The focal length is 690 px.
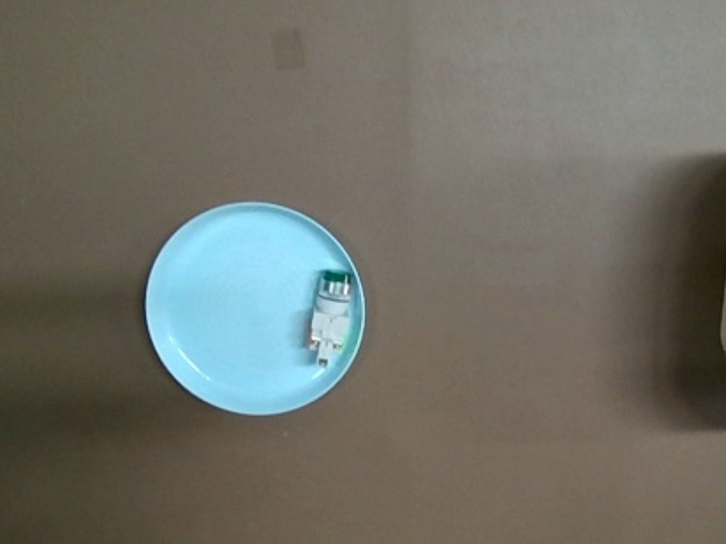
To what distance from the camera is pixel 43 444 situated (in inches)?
24.24

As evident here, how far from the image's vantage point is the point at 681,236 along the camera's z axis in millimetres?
601

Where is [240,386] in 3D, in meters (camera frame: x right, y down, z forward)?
(-0.109, 0.103, 0.607)

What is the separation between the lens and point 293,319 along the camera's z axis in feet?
1.967

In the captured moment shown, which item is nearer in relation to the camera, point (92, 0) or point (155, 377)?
point (92, 0)

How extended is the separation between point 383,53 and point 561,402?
0.345m

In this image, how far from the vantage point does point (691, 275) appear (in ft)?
1.990

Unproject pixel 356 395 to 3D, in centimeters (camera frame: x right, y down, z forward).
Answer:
(-0.5, 11.3, 61.6)

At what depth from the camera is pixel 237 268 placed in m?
0.592

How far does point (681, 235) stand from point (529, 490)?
0.274m

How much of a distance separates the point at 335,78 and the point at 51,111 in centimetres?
23.1

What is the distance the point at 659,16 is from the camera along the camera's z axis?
0.572 meters

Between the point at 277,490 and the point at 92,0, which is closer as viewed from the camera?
the point at 92,0

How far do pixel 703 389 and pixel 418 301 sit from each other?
0.285m

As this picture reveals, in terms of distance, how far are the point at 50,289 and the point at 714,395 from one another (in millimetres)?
610

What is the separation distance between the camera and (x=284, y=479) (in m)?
0.628

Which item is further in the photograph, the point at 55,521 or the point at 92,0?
the point at 55,521

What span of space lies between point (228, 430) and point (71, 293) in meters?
0.181

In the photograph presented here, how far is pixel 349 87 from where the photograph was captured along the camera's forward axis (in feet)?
1.886

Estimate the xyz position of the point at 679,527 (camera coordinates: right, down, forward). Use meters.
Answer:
(0.315, 0.254, 0.646)

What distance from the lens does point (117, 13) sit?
0.562 m
